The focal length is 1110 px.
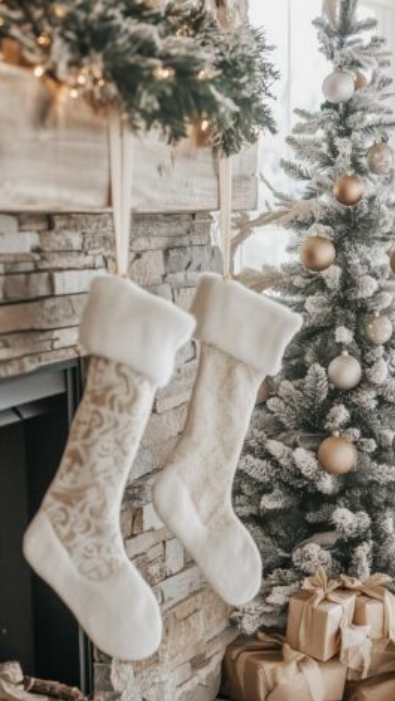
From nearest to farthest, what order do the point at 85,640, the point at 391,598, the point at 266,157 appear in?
the point at 85,640 → the point at 391,598 → the point at 266,157

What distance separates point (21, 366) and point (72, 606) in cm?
39

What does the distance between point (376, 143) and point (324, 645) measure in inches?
45.0

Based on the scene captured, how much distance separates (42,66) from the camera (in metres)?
1.56

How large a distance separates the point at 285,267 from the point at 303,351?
0.67 ft

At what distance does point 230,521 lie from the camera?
1999 mm

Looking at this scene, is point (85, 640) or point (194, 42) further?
point (85, 640)

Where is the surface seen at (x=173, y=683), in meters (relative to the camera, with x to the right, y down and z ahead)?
(-0.05, 0.68, 2.25)

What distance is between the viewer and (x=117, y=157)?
1767mm

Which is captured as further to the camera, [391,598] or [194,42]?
[391,598]

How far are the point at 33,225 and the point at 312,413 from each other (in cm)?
99

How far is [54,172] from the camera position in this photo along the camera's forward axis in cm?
167

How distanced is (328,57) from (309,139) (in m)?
0.19

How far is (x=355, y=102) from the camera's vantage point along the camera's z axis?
101 inches

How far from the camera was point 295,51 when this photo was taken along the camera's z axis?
134 inches

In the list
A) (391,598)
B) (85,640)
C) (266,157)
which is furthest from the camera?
(266,157)

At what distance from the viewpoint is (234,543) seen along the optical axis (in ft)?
6.51

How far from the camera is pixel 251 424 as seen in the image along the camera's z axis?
104 inches

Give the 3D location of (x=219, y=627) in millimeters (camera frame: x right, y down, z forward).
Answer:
(51, 626, 2490)

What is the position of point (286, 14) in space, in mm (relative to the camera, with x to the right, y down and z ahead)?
(265, -995, 3319)

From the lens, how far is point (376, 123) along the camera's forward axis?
8.46ft

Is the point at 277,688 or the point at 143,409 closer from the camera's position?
the point at 143,409

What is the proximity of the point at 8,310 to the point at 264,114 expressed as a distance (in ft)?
2.00
